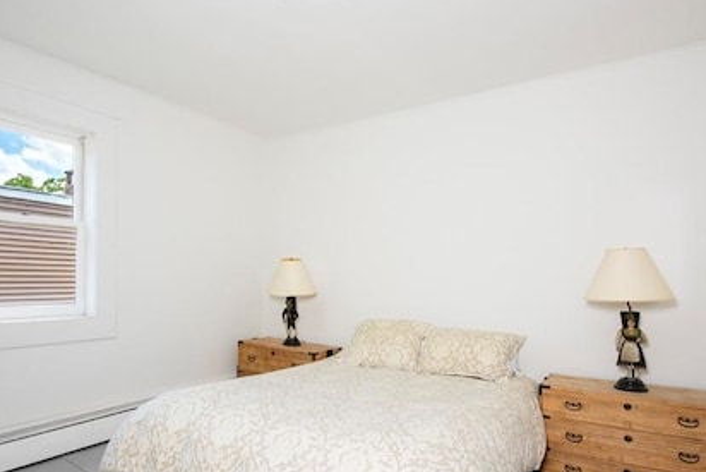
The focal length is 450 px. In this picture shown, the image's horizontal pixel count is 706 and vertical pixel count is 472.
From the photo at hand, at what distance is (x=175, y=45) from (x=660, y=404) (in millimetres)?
3344

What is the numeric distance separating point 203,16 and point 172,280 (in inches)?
77.9

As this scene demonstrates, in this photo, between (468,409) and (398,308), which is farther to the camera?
(398,308)

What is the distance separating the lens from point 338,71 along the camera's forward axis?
3.17 m

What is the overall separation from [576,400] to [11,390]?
3.32 metres

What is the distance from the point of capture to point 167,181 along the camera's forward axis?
3.60 metres

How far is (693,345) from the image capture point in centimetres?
269

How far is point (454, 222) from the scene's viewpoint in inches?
138

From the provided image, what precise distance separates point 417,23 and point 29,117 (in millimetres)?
2437

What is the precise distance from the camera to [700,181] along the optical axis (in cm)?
278

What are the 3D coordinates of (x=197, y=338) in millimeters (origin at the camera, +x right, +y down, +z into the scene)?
(-1341, 891, 3737)

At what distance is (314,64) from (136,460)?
2.52m

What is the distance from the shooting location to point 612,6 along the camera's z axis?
2476mm

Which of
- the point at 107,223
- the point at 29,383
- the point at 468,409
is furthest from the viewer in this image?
the point at 107,223

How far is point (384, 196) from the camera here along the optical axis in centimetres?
387

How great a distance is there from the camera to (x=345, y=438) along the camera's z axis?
1608 millimetres

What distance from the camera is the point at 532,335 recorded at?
3122 mm

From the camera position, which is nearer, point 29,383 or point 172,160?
point 29,383

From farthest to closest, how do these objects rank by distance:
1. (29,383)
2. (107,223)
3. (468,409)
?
1. (107,223)
2. (29,383)
3. (468,409)

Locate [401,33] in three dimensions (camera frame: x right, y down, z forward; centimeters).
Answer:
(26, -112, 270)

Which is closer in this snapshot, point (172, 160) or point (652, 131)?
point (652, 131)

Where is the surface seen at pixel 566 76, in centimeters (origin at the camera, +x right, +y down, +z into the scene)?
(140, -104, 322)

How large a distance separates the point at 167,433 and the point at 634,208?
2.93 meters
